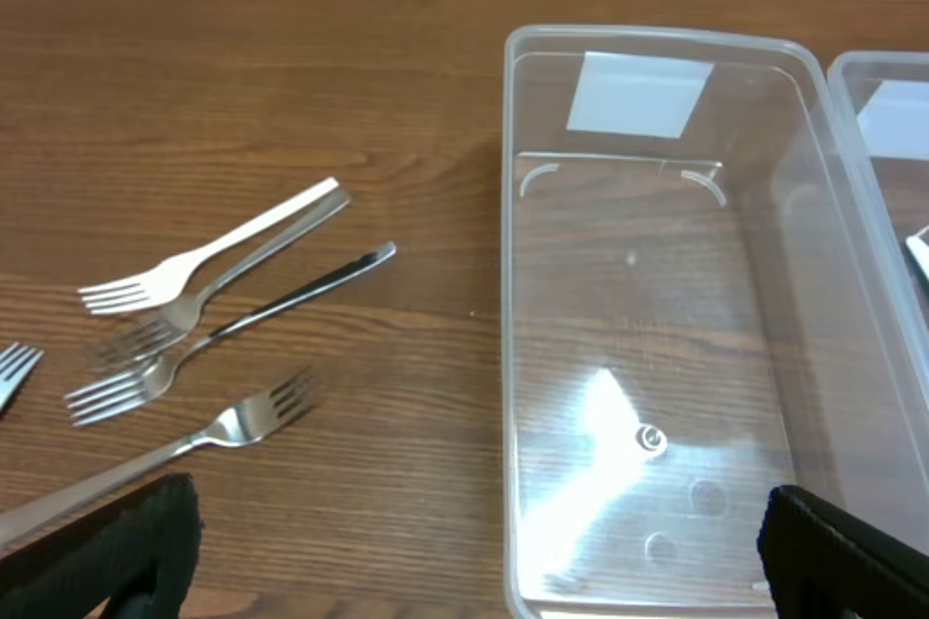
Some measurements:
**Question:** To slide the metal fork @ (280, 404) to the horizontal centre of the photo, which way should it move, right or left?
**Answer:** right

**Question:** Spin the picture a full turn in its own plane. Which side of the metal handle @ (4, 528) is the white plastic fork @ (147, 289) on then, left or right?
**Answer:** right

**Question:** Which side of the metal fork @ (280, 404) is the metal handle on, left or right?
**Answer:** left

